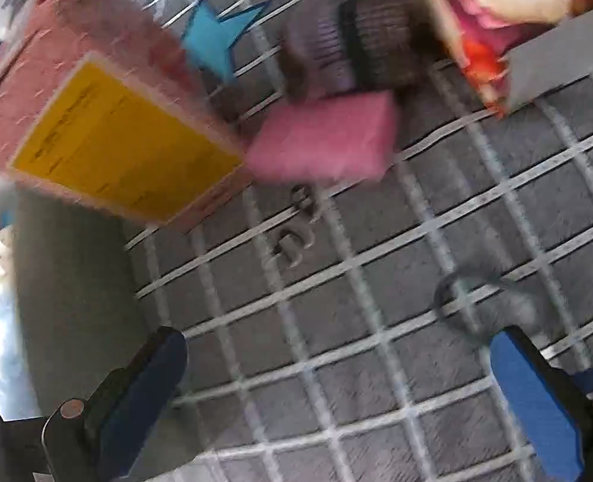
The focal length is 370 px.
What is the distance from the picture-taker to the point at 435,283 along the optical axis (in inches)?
5.86

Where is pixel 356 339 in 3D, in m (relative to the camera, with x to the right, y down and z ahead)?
(0.027, 0.045, 0.161)

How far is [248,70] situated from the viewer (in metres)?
0.22

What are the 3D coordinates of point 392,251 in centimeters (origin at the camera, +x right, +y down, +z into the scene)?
(4.3, 0.5, 16.1)

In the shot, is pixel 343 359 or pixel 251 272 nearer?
pixel 343 359

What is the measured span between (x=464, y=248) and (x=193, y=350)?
157 mm

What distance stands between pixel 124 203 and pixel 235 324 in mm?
90

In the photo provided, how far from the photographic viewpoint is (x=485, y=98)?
14.5 cm

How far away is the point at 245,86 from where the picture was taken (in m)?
0.22

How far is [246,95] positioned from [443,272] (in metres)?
0.16

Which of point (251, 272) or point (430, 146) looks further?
point (251, 272)

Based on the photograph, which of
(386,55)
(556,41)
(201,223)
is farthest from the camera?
(201,223)

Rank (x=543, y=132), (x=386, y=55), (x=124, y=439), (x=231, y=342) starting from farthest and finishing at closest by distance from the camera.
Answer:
(x=231, y=342), (x=386, y=55), (x=543, y=132), (x=124, y=439)

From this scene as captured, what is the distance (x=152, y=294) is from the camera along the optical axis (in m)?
0.22

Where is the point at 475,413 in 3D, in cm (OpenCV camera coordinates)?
(7.3, 7.5, 12.9)

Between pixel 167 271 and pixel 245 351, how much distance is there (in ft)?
0.24

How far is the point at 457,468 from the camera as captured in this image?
0.416ft

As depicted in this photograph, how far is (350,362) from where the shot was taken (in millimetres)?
160

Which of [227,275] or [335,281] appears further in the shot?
[227,275]

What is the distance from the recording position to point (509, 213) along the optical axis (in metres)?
0.14

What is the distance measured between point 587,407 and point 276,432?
0.487 ft

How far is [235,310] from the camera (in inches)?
7.56

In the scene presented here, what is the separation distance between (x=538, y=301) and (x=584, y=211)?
0.150ft
